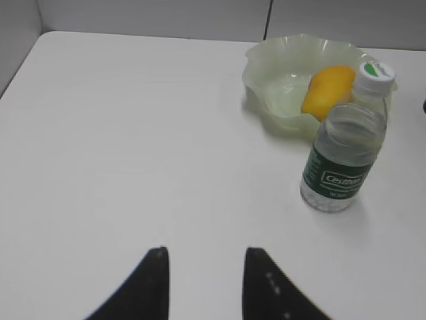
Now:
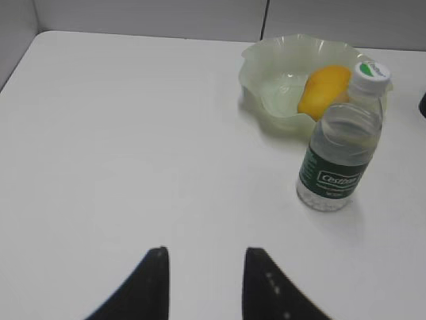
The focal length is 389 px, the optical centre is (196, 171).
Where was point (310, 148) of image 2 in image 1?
[314, 149]
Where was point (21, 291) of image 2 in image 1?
[24, 291]
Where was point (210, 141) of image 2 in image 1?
[213, 142]
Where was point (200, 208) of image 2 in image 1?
[203, 209]
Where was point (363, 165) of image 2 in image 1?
[368, 165]
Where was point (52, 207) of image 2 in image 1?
[55, 208]
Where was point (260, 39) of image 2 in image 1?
[263, 39]
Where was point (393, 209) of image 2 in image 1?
[397, 210]
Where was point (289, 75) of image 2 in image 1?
[293, 75]
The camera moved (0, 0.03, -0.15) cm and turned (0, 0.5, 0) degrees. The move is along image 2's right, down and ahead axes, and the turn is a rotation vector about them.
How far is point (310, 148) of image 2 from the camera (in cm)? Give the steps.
Match in image 1: (314, 149)
Lens distortion: small
With the camera's turn undone = (314, 149) rotated by (0, -0.5, 0) degrees = (310, 149)
Disparity in y = 149 - 148 = 1 px, too small to triangulate
Estimated depth ≈ 40.6 cm
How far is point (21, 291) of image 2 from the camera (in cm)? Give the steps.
Match in image 1: (24, 291)
Lens distortion: small
With the camera's turn undone = (24, 291) rotated by (0, -0.5, 0) degrees = (20, 291)
Disparity in x = 20 - 21 = -1 px, too small to triangulate
Estimated depth ≈ 36.1 cm
